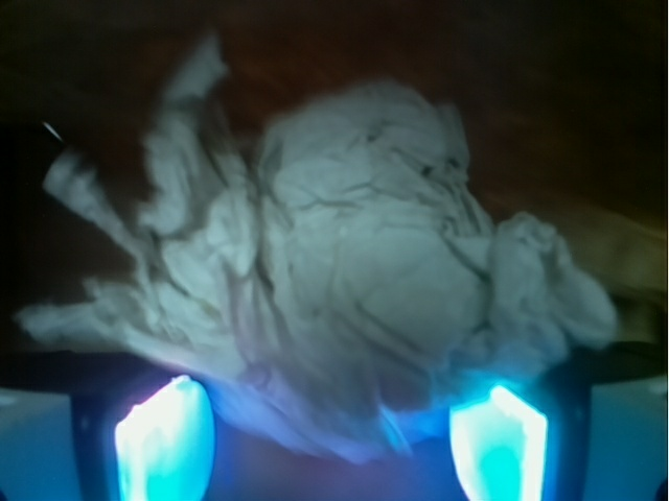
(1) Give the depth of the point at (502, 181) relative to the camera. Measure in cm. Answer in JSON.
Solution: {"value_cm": 7.2}
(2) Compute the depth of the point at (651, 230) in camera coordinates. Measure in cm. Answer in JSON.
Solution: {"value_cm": 6.7}
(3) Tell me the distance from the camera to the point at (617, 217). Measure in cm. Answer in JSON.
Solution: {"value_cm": 7.0}
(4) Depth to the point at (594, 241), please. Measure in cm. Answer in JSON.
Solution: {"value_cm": 7.2}
